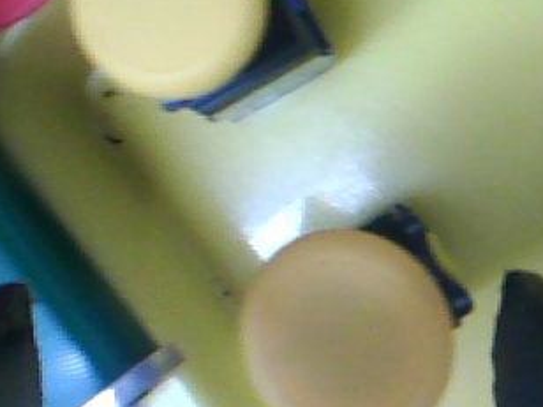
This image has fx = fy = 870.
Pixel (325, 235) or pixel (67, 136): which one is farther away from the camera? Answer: pixel (67, 136)
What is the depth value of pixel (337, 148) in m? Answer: 0.233 m
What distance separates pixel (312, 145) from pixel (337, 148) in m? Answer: 0.007 m
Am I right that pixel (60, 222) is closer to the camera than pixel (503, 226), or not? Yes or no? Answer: yes
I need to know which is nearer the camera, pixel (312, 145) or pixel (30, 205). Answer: pixel (30, 205)
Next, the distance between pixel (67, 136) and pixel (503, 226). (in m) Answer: 0.117 m
